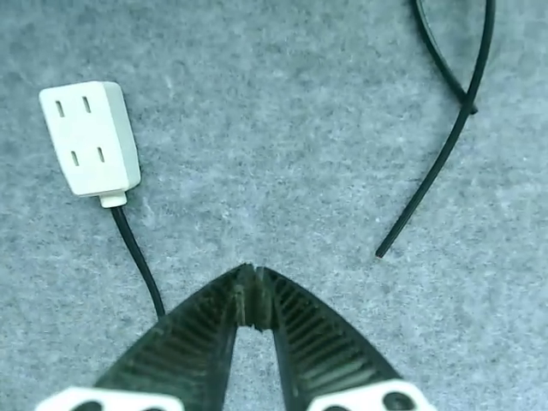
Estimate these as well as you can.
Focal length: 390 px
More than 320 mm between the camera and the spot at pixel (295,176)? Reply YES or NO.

NO

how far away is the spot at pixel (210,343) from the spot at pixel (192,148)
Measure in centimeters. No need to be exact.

About 12 cm

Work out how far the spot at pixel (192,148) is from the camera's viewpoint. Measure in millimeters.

About 187 mm

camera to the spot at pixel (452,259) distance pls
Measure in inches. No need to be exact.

About 8 in

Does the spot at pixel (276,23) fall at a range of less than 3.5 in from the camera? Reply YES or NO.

NO

